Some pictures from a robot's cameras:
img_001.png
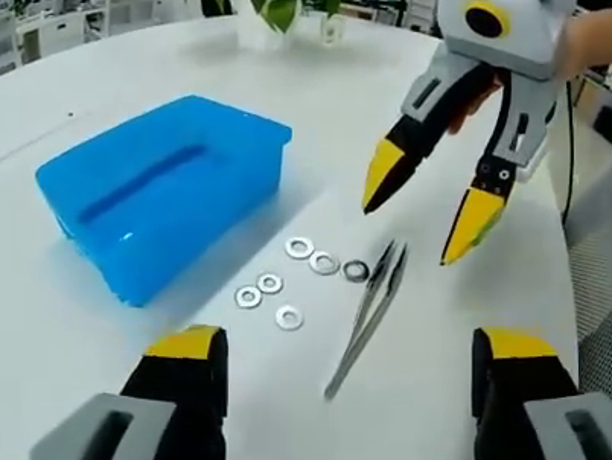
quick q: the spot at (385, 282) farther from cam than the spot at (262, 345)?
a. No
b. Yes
b. Yes
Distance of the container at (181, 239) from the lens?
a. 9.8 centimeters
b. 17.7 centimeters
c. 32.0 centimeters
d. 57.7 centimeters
b. 17.7 centimeters
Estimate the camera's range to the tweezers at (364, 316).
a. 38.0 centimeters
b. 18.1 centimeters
b. 18.1 centimeters
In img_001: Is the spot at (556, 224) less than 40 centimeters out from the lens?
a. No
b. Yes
b. Yes
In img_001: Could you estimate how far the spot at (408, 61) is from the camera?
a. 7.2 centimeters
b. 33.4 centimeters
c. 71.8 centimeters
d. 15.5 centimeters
c. 71.8 centimeters
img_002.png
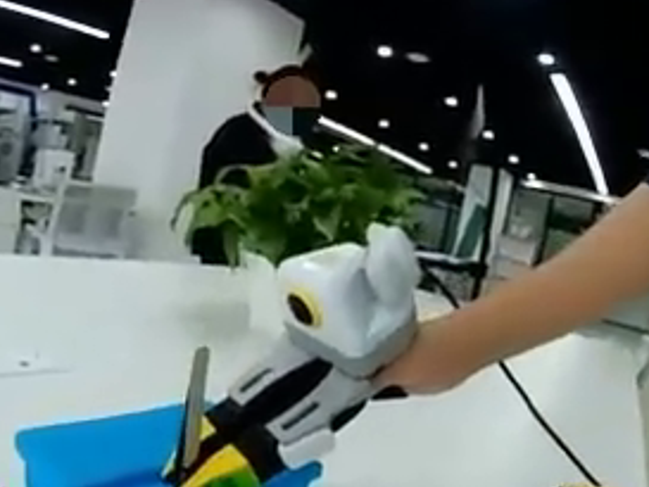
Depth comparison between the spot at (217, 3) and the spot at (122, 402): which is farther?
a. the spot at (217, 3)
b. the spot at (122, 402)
a. the spot at (217, 3)
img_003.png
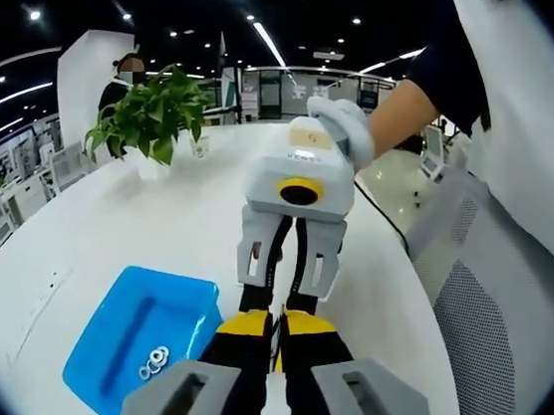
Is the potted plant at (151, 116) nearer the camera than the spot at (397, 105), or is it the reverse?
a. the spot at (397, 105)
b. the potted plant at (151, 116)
a. the spot at (397, 105)
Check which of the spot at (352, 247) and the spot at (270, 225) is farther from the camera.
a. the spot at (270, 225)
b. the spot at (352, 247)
b. the spot at (352, 247)
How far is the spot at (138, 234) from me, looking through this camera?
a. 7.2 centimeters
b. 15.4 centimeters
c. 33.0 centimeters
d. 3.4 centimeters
c. 33.0 centimeters
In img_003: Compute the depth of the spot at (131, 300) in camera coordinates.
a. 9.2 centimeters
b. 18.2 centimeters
b. 18.2 centimeters
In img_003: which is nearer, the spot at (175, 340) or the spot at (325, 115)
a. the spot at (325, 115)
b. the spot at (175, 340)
a. the spot at (325, 115)
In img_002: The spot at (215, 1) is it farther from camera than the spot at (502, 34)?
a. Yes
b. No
b. No
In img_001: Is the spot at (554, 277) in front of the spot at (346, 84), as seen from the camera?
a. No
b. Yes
b. Yes
